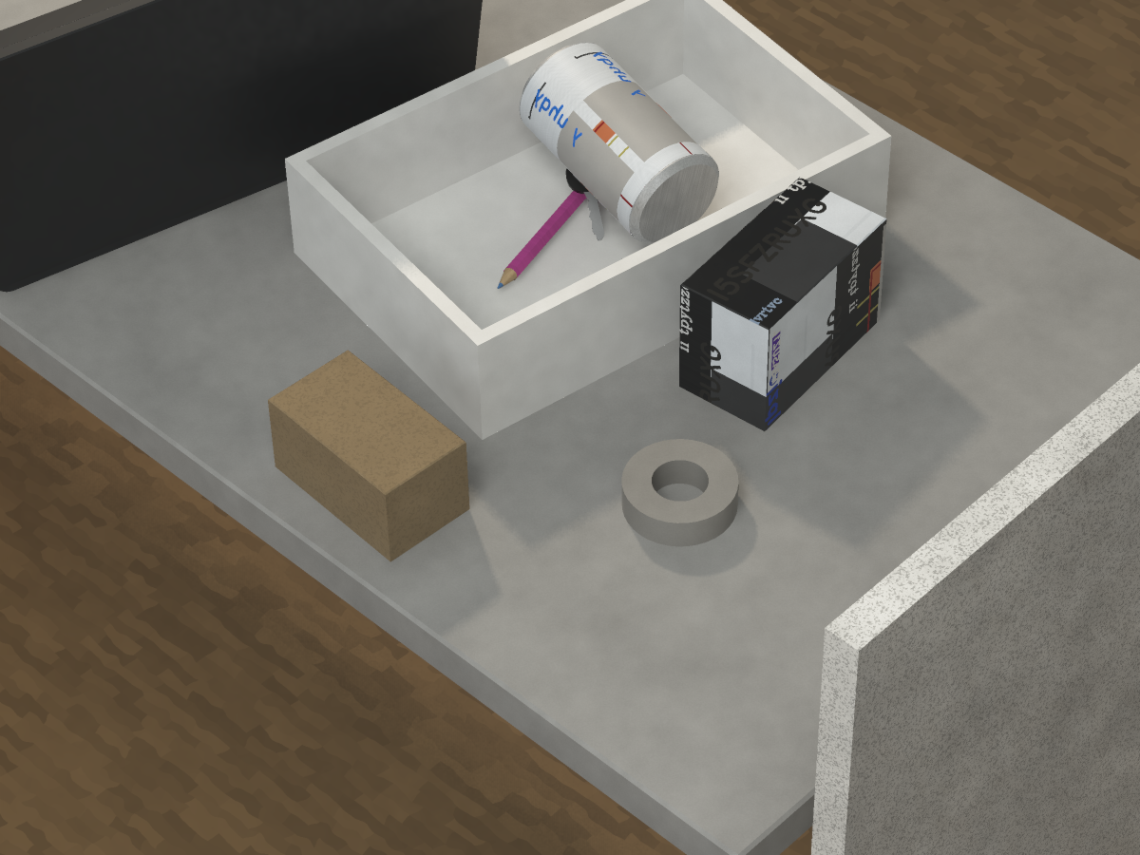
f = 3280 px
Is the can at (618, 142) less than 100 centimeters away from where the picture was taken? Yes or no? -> no
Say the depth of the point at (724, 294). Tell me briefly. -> Depth: 185 centimeters.
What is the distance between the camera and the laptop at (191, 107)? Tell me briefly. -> About 193 centimeters from the camera.
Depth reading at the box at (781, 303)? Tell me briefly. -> Estimated at 184 centimeters.
